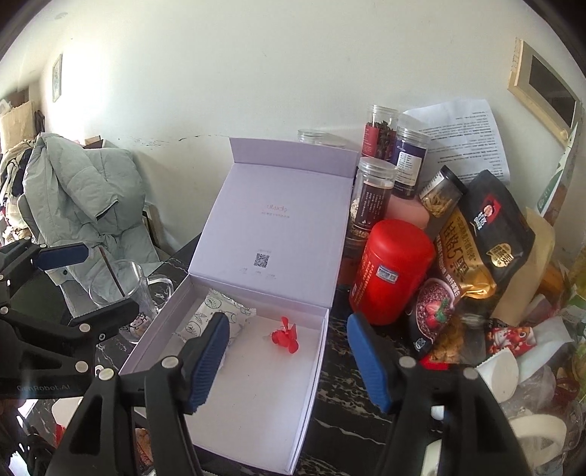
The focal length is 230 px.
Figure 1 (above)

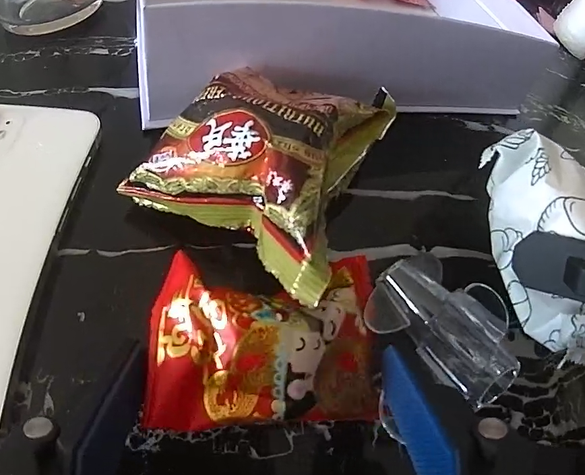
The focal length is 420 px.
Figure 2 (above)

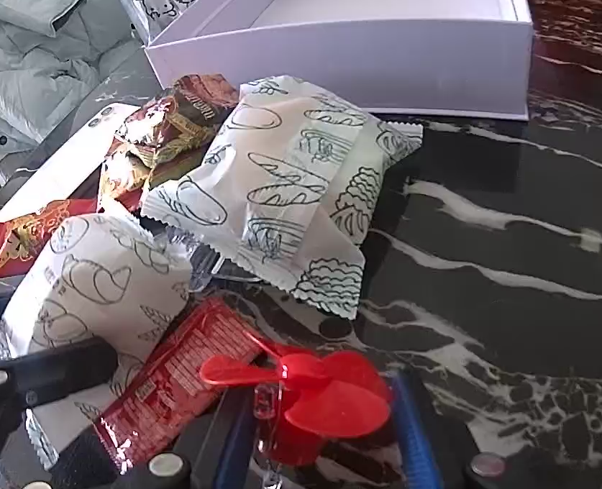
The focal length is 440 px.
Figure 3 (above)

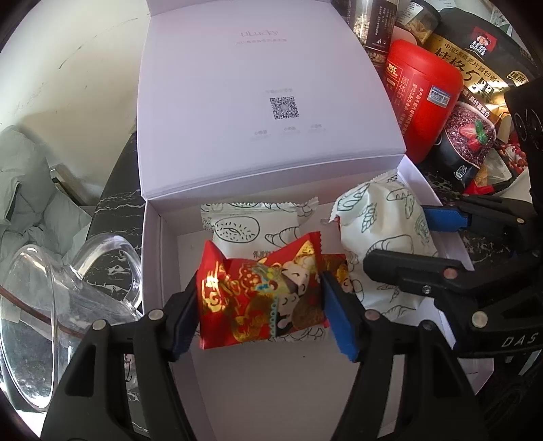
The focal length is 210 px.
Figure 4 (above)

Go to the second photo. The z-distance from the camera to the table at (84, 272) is 13.0cm.
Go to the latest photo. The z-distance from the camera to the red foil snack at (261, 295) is 8.6cm.
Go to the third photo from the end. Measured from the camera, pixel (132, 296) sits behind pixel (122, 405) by 4.5cm.
